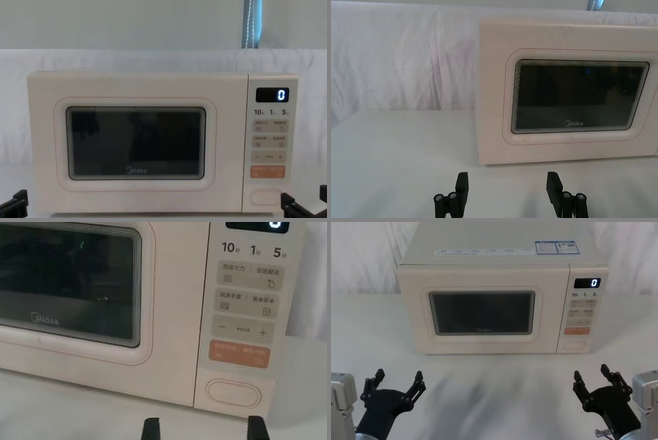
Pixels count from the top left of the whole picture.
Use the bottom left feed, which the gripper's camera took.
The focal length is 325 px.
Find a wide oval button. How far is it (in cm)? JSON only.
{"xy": [230, 391], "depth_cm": 33.6}
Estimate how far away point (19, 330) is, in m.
0.374
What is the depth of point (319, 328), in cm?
64.8
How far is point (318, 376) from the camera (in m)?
0.462
